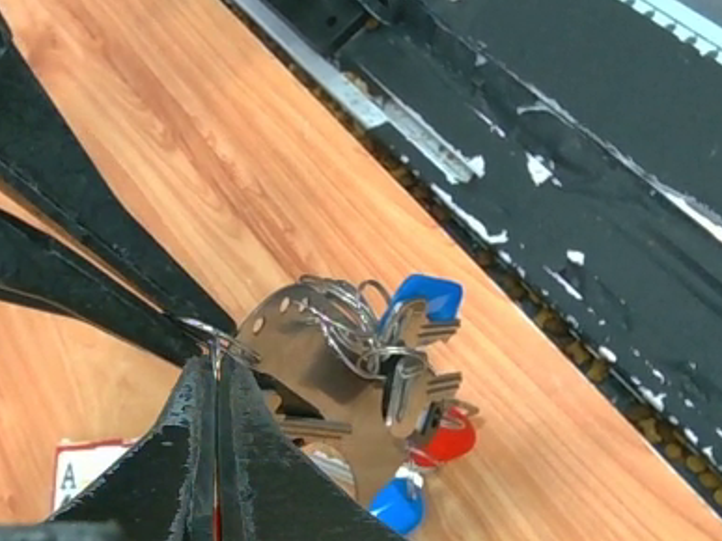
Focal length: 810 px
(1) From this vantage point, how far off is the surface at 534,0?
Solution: approx. 0.397 m
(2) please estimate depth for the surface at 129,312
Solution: approx. 0.148 m
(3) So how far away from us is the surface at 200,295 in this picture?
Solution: approx. 0.158 m
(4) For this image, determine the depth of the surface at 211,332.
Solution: approx. 0.161 m
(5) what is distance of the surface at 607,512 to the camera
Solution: approx. 0.316 m
